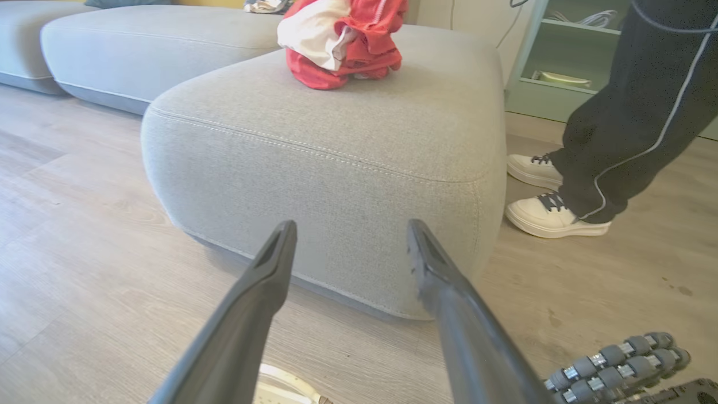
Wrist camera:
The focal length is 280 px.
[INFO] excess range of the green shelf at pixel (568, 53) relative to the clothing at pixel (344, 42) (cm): 94.2
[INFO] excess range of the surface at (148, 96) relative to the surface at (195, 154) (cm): 55.0
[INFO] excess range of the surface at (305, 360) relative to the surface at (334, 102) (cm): 8.8
